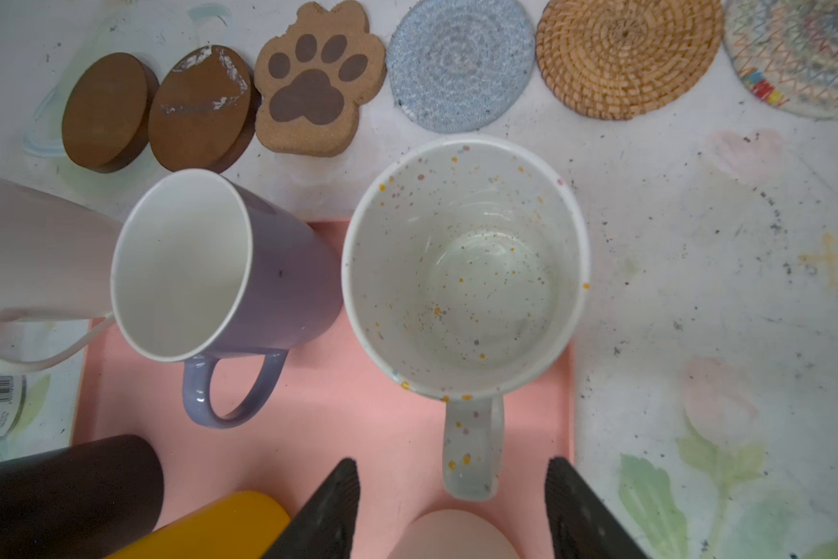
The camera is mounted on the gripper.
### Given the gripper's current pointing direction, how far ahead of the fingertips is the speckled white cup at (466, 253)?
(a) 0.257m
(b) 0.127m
(b) 0.127m

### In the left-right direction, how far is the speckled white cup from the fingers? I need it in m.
Right by 0.007m.

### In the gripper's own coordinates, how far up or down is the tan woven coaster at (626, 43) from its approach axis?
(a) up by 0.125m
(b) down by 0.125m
(a) up by 0.125m

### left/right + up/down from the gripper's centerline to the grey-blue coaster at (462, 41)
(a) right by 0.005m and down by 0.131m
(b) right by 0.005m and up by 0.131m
(b) right by 0.005m and up by 0.131m

